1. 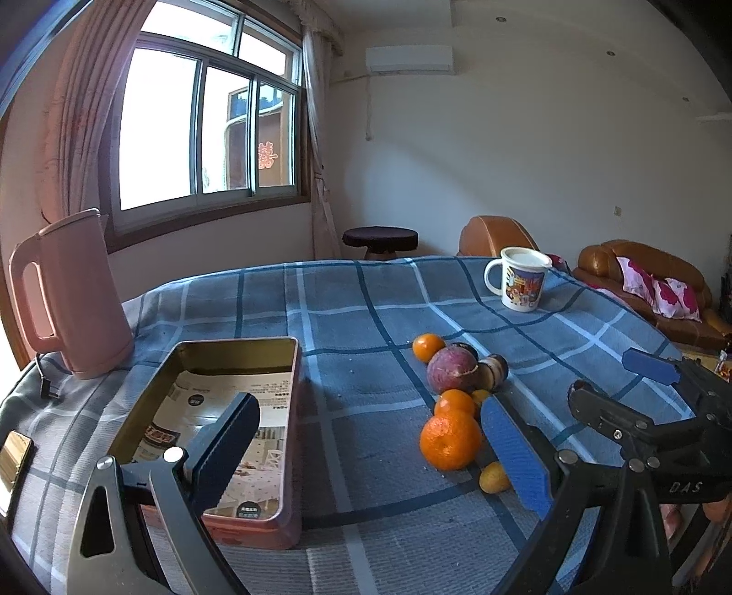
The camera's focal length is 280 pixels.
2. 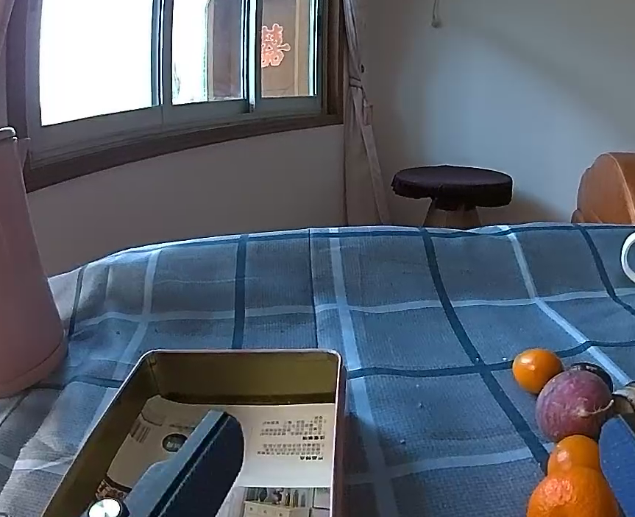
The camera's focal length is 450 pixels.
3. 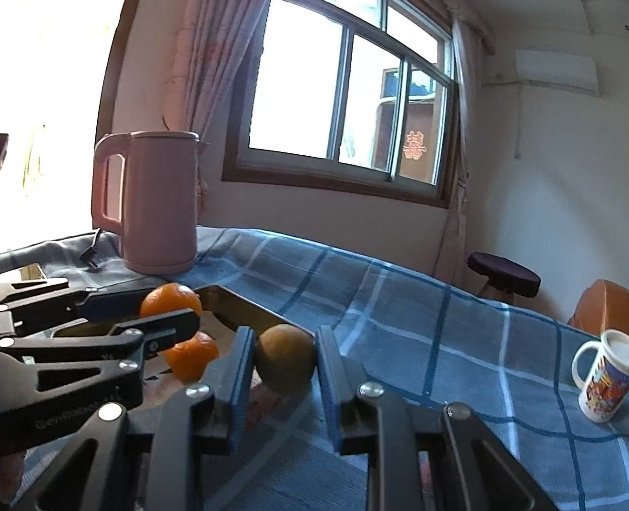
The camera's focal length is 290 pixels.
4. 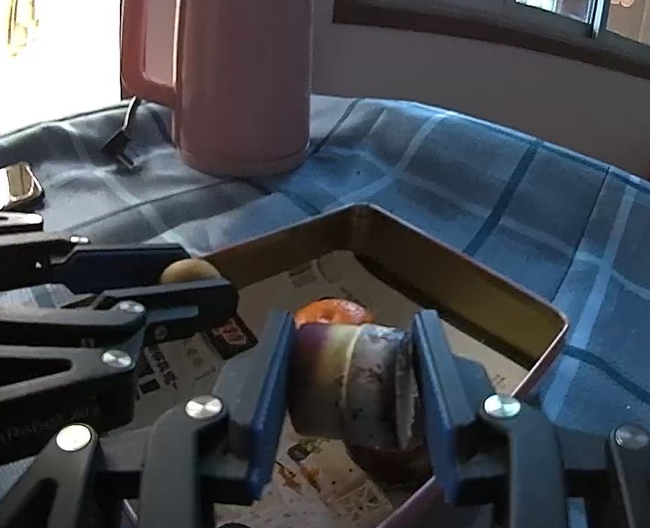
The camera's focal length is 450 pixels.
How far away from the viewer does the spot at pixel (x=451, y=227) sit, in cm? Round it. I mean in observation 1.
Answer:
244 centimeters.
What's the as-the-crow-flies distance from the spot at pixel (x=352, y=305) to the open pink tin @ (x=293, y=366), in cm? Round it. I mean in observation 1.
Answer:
22 centimeters.
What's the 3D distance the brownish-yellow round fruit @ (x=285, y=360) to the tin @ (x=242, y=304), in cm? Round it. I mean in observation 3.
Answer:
21 centimeters.
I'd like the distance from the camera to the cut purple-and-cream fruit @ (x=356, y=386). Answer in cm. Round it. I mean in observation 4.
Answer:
10 centimeters.
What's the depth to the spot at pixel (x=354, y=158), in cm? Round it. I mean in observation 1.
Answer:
239 centimeters.
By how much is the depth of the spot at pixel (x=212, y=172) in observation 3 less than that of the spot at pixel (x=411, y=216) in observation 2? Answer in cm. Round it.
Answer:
146 centimeters.
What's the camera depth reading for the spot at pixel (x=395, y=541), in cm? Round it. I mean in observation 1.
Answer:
14 centimeters.
